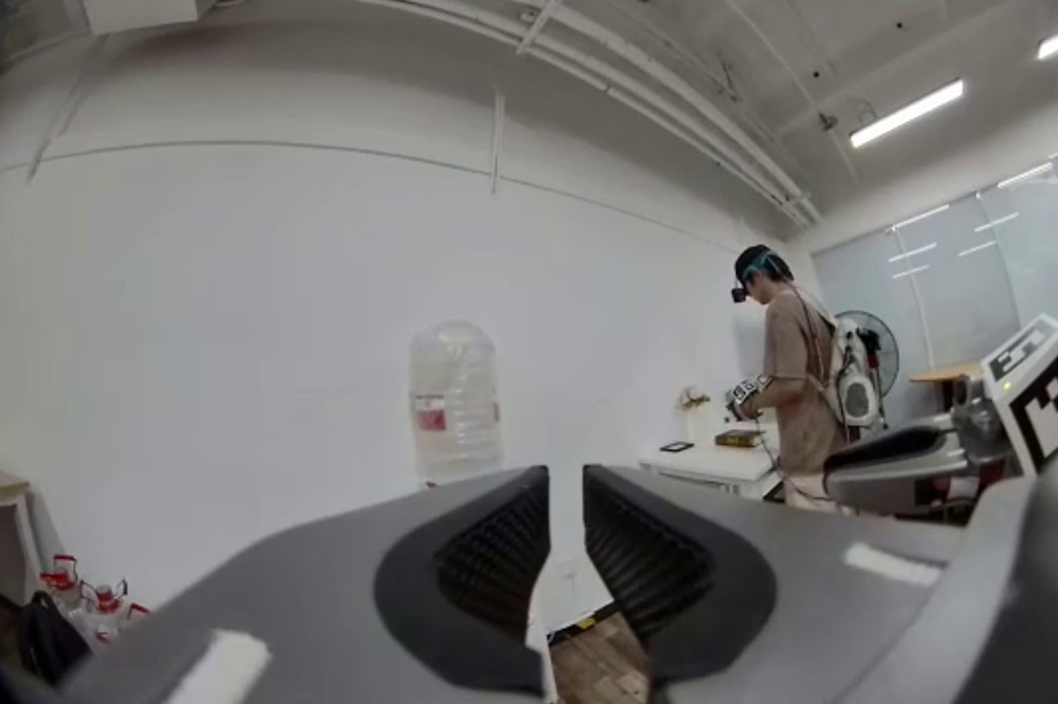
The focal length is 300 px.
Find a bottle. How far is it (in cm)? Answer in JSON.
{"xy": [458, 404], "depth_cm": 76.2}
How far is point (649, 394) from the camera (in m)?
1.47
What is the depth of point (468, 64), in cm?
136.0
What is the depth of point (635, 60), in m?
1.22
